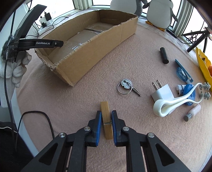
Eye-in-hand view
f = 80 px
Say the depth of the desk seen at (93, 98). 5.4 in
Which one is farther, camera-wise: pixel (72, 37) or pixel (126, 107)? Pixel (72, 37)
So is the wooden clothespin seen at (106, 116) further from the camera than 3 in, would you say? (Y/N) Y
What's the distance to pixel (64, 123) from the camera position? 4.9 in
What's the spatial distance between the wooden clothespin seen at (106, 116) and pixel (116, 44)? 6.2 in
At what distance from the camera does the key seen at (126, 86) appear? 5.5 in
